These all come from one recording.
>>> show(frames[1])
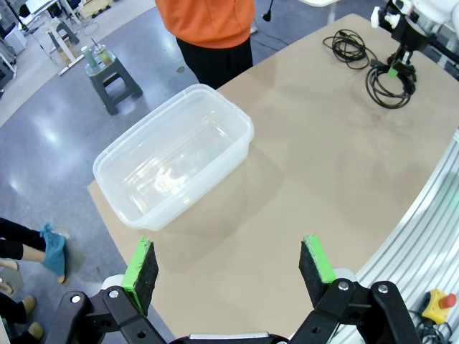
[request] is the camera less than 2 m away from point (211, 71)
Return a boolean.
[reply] true
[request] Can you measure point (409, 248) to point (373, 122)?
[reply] 0.366 m
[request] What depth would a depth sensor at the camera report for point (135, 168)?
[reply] 0.620 m
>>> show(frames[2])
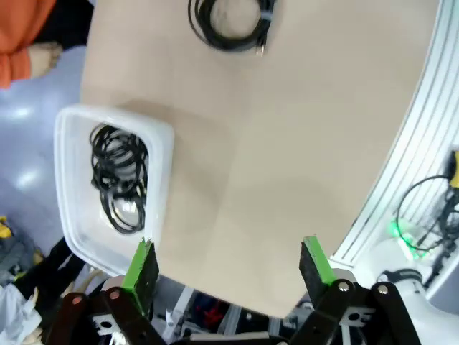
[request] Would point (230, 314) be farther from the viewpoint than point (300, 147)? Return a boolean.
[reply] true
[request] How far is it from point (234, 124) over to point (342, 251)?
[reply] 0.461 m
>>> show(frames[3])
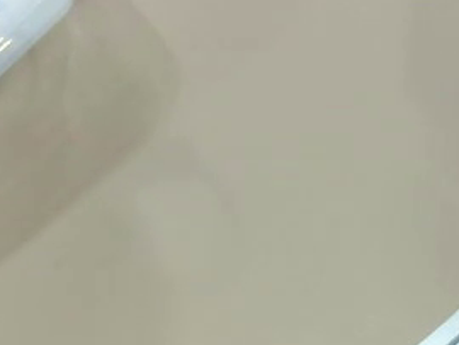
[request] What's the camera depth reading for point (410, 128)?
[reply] 0.457 m
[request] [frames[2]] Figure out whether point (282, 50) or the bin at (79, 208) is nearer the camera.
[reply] point (282, 50)
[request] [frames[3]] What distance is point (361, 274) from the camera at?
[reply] 0.442 m
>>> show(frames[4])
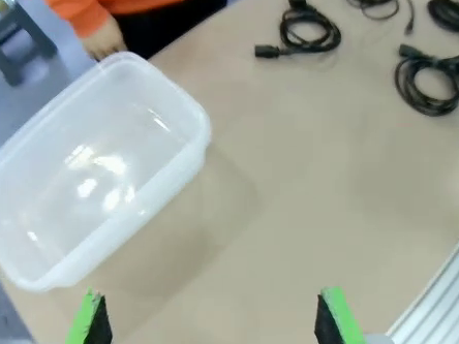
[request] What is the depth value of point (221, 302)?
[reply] 0.488 m
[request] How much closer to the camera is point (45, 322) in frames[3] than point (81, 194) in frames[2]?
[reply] 0.070 m
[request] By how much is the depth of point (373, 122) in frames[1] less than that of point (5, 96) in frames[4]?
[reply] 1.193 m
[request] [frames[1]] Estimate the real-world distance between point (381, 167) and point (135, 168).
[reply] 0.608 m
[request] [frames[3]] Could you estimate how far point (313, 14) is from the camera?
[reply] 0.463 m
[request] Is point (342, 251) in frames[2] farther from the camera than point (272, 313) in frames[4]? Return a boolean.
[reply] true
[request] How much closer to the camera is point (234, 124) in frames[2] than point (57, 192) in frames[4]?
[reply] 0.133 m
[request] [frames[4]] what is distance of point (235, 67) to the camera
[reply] 0.648 m
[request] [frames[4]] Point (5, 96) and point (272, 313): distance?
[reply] 1.964 m
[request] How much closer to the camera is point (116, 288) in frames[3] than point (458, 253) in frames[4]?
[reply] 0.191 m
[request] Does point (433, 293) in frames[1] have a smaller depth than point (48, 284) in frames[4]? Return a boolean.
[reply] false
